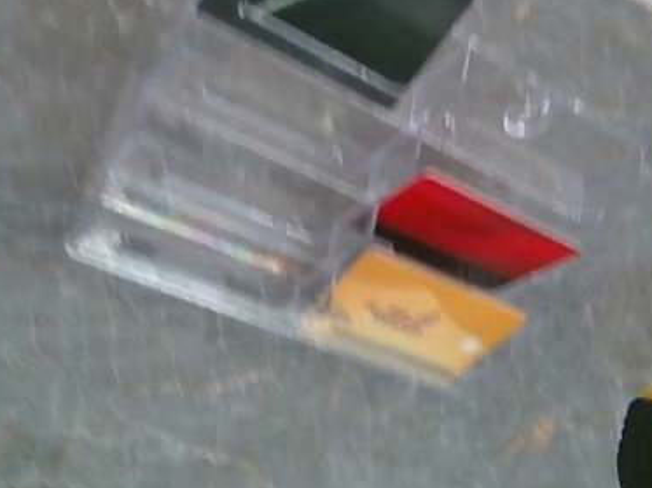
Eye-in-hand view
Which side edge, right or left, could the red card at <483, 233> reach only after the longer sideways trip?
left

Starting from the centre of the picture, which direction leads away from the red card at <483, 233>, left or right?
left

